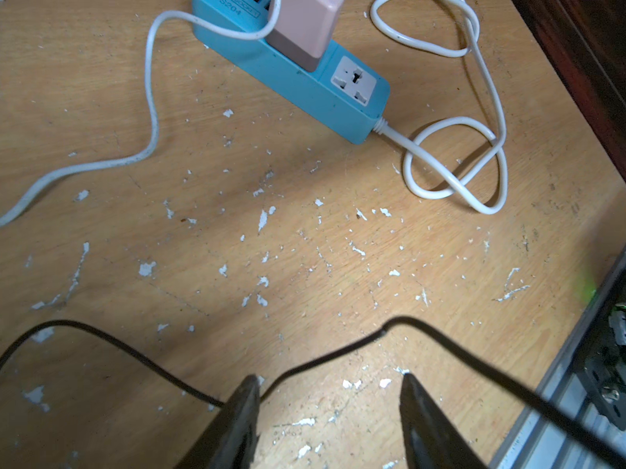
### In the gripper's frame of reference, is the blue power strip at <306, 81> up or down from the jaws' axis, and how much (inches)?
up 3.8 in

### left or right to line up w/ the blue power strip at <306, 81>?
left

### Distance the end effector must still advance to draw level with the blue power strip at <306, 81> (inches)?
6.5 in

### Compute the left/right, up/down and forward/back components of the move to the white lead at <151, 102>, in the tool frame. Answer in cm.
left 11.0 cm, up 8.5 cm, forward 12.3 cm

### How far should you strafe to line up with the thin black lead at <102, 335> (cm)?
left 11.4 cm

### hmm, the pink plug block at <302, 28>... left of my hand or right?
left

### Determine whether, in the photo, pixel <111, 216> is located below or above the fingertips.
above

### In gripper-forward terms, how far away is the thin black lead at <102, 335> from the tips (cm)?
3.7 cm

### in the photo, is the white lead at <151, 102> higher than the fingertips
yes

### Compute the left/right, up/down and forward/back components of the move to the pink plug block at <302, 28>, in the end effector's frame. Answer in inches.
left 0.6 in, up 4.9 in, forward 5.8 in

